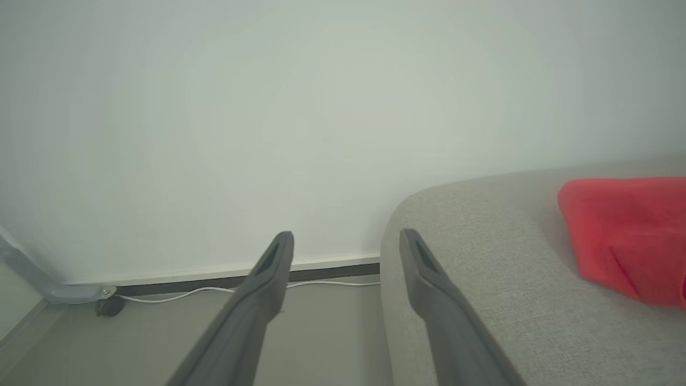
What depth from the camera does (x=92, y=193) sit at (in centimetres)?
58.0

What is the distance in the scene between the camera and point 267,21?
401 mm

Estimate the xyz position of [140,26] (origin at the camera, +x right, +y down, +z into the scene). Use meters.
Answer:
(-0.315, -0.293, 0.400)

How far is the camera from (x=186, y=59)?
16.94 inches

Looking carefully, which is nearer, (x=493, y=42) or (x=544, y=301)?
(x=544, y=301)

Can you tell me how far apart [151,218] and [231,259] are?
210 mm

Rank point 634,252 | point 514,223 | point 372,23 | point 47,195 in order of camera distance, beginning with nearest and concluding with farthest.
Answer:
point 634,252 → point 514,223 → point 372,23 → point 47,195

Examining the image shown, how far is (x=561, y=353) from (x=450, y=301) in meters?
0.18

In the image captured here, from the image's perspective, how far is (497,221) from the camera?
0.994ft

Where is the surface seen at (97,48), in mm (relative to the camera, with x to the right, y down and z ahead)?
(-400, -270, 415)

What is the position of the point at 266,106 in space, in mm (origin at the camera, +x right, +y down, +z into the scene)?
(-136, -192, 478)

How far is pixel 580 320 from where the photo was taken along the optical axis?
191mm

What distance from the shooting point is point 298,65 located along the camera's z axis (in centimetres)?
43.9

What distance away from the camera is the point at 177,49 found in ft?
1.38

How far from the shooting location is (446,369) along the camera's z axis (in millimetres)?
67

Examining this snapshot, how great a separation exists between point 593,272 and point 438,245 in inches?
5.38

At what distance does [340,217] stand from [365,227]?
0.229ft

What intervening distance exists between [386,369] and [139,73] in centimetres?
69.9

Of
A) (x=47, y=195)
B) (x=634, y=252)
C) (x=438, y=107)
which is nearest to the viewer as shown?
(x=634, y=252)

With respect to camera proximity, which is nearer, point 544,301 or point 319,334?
point 544,301

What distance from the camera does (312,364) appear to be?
552 millimetres

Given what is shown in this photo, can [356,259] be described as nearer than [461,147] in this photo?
No

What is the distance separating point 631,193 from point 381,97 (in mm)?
369
